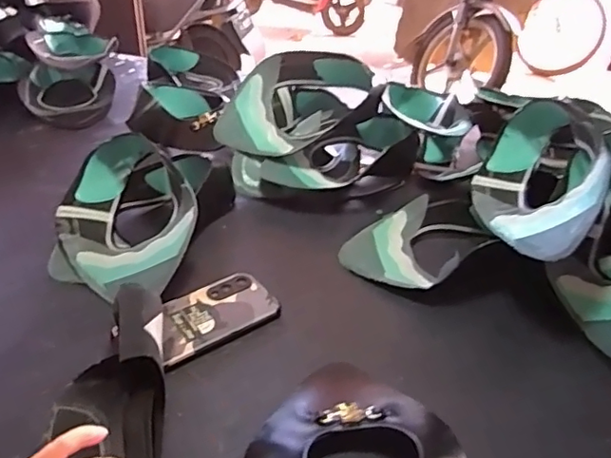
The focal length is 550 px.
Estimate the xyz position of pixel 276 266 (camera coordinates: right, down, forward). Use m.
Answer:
(-0.034, 0.045, 0.655)

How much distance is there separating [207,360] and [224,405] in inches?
2.32

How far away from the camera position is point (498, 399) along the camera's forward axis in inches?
19.66

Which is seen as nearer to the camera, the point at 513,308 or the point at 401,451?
the point at 401,451

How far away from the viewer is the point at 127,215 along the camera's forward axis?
0.721 meters

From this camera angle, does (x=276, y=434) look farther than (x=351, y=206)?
No

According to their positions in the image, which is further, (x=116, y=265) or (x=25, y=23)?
(x=25, y=23)

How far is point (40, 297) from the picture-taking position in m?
0.589

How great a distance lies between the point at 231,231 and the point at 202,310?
15.6cm

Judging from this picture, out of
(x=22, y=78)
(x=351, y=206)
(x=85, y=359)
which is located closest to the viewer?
(x=85, y=359)

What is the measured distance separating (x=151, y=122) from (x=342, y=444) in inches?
24.24

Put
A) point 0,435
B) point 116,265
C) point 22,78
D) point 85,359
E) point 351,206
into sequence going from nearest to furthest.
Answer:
1. point 0,435
2. point 85,359
3. point 116,265
4. point 351,206
5. point 22,78

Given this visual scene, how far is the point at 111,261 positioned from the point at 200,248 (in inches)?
4.36

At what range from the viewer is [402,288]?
0.626 metres

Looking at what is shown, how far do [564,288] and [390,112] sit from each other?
0.380m

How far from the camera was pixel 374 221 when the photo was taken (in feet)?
2.405

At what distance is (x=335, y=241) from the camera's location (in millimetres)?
698

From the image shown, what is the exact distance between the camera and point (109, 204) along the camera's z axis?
0.691 m

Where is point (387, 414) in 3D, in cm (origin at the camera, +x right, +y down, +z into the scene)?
(6.9, 15.7, 46.7)

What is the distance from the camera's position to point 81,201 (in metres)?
0.675

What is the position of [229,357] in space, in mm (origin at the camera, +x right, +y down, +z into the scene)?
(-75, 126, 538)

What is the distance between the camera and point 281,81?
843 mm
